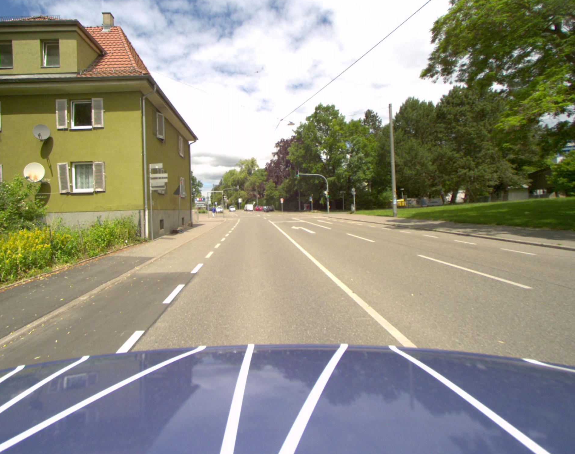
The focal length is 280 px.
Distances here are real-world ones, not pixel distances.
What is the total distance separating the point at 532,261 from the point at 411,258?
112 inches

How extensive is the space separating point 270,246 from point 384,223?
1250 centimetres

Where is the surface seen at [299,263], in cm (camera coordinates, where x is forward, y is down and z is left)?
(795, 100, -27)

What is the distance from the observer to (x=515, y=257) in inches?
353

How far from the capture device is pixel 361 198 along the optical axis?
161 feet

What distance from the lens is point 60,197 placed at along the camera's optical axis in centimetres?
1049

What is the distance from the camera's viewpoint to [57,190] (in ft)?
34.3

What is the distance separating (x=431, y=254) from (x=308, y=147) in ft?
133

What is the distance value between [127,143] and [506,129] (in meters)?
14.7

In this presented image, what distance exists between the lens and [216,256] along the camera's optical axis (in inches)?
354

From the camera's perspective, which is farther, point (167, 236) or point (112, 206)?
point (167, 236)

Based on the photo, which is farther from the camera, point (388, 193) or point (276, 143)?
point (276, 143)

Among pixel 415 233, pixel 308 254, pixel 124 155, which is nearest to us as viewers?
pixel 308 254

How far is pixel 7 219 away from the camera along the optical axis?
708 cm

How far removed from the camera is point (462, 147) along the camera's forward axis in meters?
42.3

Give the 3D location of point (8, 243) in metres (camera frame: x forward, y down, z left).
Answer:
(5.88, 0.41, 6.77)

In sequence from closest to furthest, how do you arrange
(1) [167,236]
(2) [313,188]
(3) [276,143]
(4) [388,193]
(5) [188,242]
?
(5) [188,242] < (1) [167,236] < (2) [313,188] < (4) [388,193] < (3) [276,143]

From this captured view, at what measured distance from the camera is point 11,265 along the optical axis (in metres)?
5.12

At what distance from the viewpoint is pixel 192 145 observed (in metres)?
19.6

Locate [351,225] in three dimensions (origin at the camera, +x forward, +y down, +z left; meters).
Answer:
(20.91, -0.18, -4.48)

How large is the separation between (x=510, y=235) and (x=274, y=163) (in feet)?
222

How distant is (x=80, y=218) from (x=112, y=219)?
1.37m

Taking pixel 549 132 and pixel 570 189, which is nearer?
pixel 549 132
